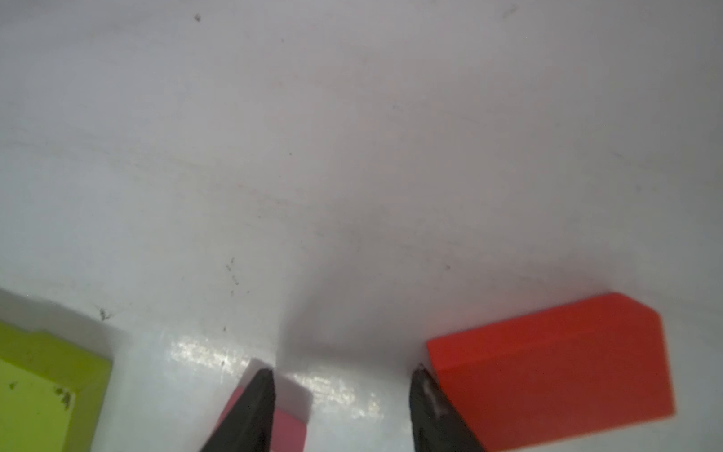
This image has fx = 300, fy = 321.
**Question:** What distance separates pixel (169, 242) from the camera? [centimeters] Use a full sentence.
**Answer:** The picture puts pixel (169, 242) at a depth of 9.6 centimetres.

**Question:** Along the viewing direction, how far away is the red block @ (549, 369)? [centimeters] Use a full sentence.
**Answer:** The red block @ (549, 369) lies at roughly 8.8 centimetres from the camera.

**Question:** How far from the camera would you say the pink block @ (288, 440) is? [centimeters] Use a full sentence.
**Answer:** The picture puts the pink block @ (288, 440) at a depth of 10.0 centimetres.

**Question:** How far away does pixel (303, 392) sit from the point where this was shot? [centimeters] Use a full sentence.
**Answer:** The camera depth at pixel (303, 392) is 10.7 centimetres.

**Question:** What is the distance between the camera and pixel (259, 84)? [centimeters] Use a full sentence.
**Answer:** The camera's distance to pixel (259, 84) comes out to 8.8 centimetres.

